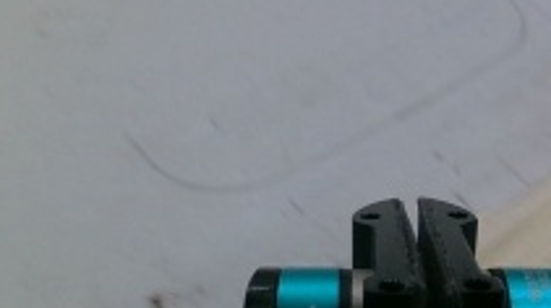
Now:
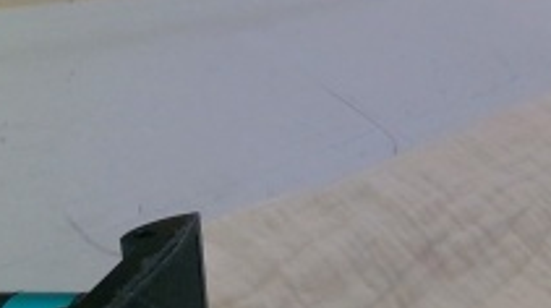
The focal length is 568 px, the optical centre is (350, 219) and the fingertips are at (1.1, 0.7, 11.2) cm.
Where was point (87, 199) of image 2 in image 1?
[149, 112]
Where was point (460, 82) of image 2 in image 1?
out of view
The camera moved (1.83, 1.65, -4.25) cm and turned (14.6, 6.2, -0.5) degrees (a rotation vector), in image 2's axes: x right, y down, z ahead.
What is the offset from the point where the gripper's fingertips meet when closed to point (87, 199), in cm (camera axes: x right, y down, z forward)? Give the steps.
Same point in image 1: (149, 112)
Lens distortion: small
Without the rotation = (149, 112) rotated by (-14.6, -6.2, 0.5) degrees = (81, 255)
Disparity in y = 255 - 199 = 56 px
Pixels from centre = 255 - 219 = 36 px
Depth = (focal length · move down - pixels from centre · move ahead) / disparity = (568 · 1.65 - 36 · (-4.25)) / 56 = (937.2 - (-153)) / 56 = 1090.2 / 56 = 19.5 cm
Right of the camera = (x - centre x) · depth / focal length = (87 - 350) · 19.5 / 568 = -9.0 cm
Down from the camera = (y - centre y) · depth / focal length = (199 - 219) · 19.5 / 568 = -0.7 cm
Offset = (right, down, depth) - fingertips = (-9.0, -0.7, 19.5) - (1.1, 0.7, 11.2) = (-10.1, -1.4, 8.3) cm
Between the fingers? no
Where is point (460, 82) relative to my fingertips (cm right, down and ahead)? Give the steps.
Same point in image 1: out of view, so can't triangulate
Depth ≈ 32.9 cm
Right of the camera = (x - centre x) · depth / focal length = (460 - 350) · 32.9 / 568 = 6.4 cm
Down from the camera = (y - centre y) · depth / focal length = (82 - 219) · 32.9 / 568 = -7.9 cm
Offset = (right, down, depth) - fingertips = (6.4, -7.9, 32.9) - (1.1, 0.7, 11.2) = (5.3, -8.6, 21.7) cm
Between the fingers? no
